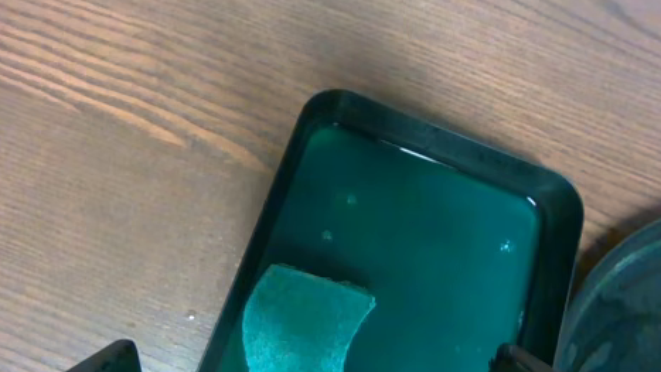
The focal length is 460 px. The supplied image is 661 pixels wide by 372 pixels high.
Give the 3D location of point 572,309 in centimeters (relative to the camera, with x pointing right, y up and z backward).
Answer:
(15.6, -8.0, -29.7)

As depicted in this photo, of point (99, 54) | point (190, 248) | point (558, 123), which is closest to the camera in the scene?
point (190, 248)

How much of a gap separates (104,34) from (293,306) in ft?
0.762

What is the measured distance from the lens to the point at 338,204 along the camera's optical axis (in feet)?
1.002

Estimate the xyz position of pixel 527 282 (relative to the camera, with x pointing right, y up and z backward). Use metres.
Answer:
(0.130, -0.064, -0.306)

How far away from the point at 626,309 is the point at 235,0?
35.2 centimetres

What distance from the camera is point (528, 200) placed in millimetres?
320

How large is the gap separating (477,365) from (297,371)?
0.383 ft

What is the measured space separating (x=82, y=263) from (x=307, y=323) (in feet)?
0.470

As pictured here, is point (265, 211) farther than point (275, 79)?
No

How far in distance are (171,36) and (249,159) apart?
0.358ft

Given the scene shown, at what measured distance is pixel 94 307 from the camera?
268 millimetres

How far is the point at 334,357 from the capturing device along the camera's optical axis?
255mm

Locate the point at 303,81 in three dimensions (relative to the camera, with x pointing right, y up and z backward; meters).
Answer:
(-0.020, 0.075, -0.334)

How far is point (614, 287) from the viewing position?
0.313 metres

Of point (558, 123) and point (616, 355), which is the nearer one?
point (616, 355)

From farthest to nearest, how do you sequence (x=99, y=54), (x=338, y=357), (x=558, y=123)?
(x=558, y=123) > (x=99, y=54) > (x=338, y=357)

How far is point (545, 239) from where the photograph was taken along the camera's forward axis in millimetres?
309

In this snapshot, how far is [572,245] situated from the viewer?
0.287m

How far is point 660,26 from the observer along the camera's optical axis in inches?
15.61

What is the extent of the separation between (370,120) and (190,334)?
176 millimetres

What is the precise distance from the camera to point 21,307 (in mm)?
262
